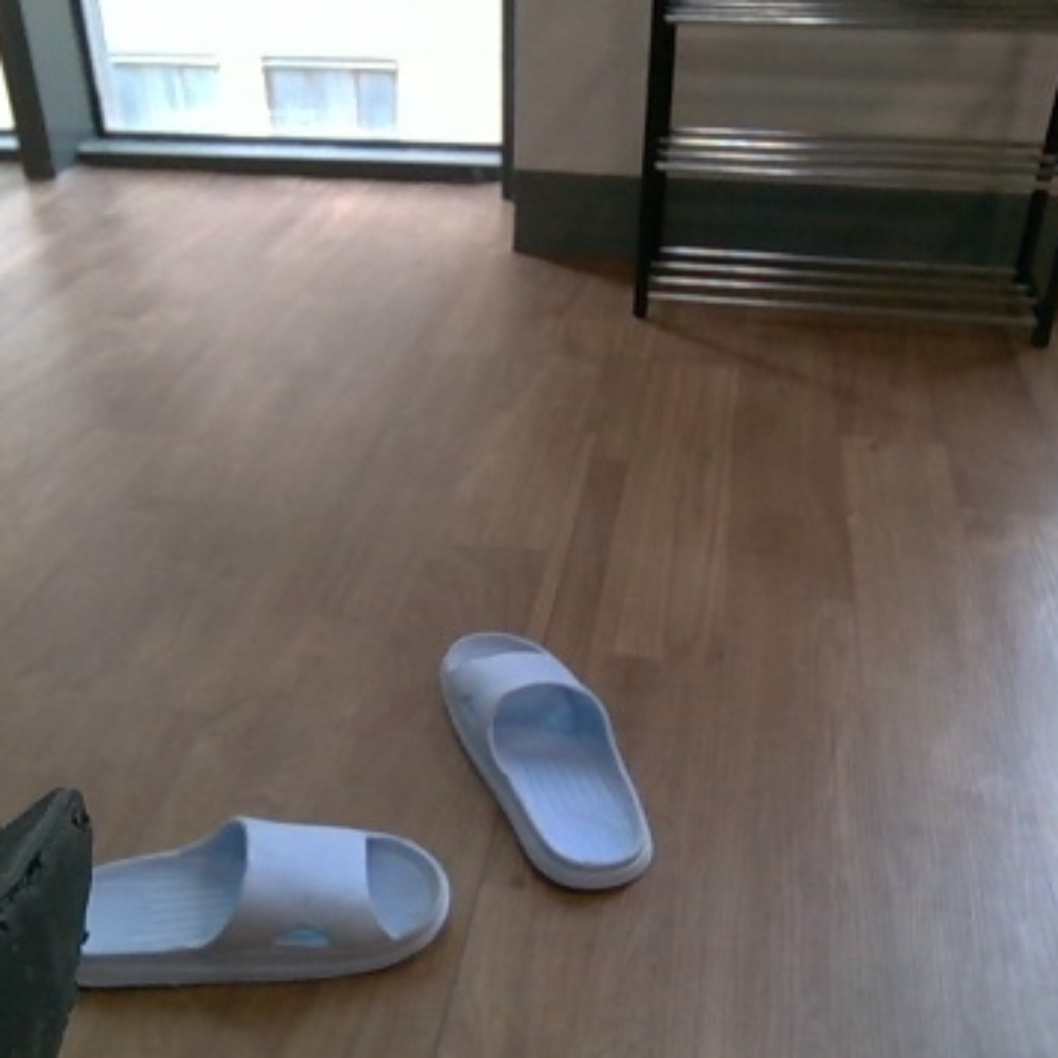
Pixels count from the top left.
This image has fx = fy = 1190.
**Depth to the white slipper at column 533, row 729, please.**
83.3 centimeters.

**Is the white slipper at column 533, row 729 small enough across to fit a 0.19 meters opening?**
Yes.

